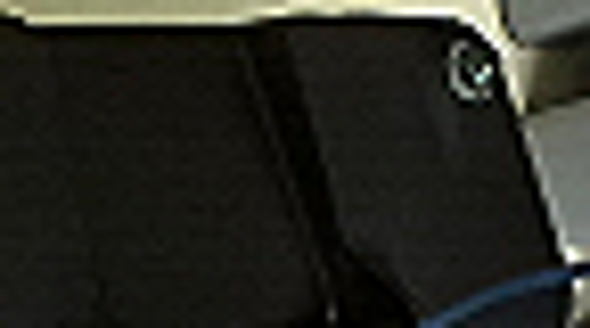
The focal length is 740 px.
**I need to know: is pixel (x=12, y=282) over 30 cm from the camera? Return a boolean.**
True

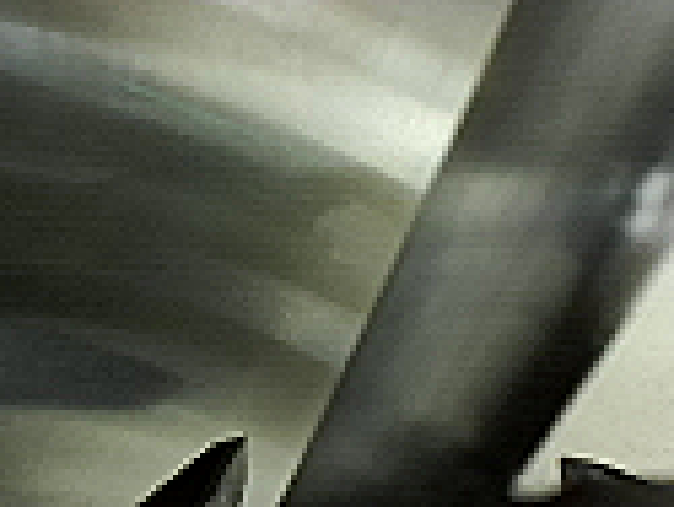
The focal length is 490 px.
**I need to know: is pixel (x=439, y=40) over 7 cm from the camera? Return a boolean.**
True

